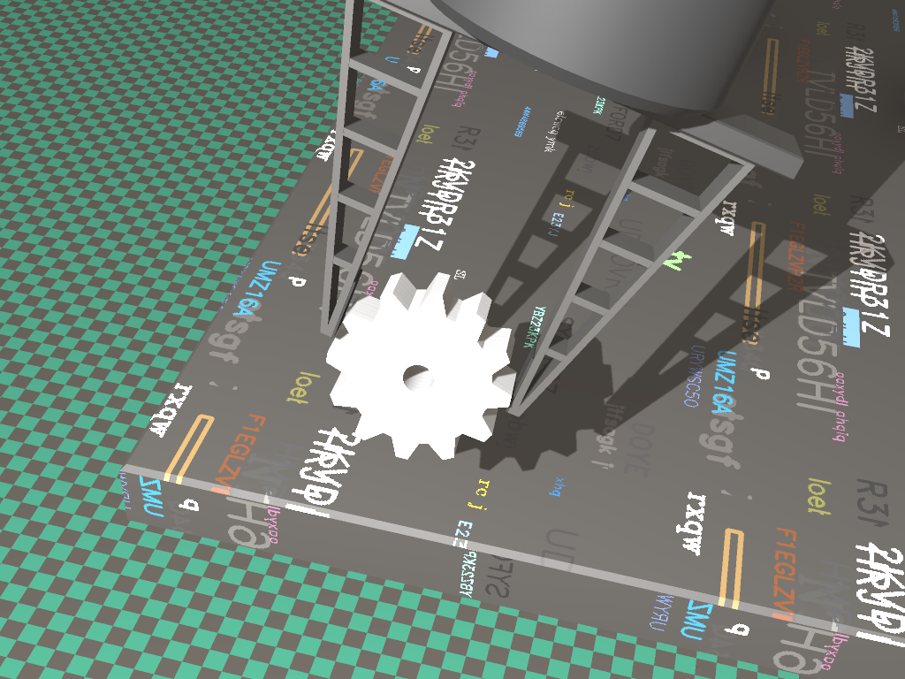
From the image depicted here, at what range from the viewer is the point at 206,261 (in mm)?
2074

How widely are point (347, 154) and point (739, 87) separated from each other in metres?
0.406

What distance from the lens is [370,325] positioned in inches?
13.01

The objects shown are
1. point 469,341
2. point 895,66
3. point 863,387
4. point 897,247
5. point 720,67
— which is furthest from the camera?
point 895,66

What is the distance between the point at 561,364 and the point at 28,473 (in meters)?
1.501

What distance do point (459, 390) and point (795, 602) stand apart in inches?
5.94

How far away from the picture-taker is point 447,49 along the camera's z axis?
30.5 centimetres

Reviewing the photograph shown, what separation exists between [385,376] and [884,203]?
1.147 ft

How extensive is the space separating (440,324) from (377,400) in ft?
0.098

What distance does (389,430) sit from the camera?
0.343m

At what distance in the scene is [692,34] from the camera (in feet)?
0.859

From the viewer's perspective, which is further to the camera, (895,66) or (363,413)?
(895,66)

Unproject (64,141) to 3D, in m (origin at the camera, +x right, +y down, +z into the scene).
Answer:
(-0.729, -0.372, 2.325)

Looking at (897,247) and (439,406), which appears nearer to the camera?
(439,406)

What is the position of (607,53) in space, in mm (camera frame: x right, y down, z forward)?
(33, -60, 260)

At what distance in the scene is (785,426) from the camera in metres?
0.470

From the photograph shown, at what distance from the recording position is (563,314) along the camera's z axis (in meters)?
0.323

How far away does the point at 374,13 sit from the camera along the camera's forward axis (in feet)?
9.220

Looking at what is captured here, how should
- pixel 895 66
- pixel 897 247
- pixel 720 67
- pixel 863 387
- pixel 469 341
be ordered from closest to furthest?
pixel 720 67, pixel 469 341, pixel 863 387, pixel 897 247, pixel 895 66

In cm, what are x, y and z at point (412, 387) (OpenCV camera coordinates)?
(-1.1, 1.3, 33.9)

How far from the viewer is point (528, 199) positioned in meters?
0.577

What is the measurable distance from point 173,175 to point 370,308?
2008mm

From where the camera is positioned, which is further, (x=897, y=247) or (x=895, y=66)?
(x=895, y=66)
